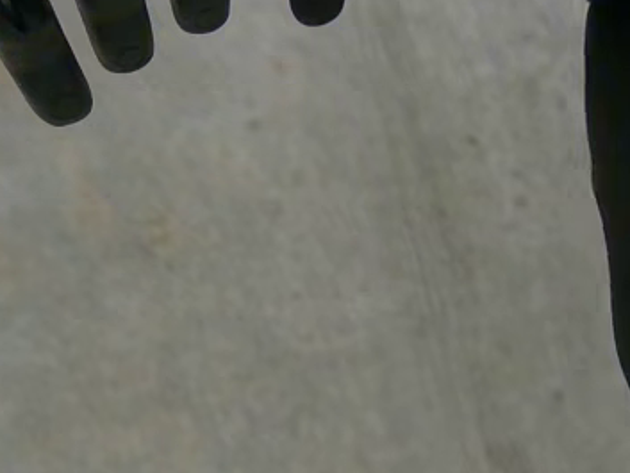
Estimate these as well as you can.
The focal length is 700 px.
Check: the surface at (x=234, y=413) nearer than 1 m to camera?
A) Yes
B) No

A

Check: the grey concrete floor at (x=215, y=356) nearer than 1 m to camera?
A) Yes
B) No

A

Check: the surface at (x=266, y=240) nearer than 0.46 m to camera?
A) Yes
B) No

B

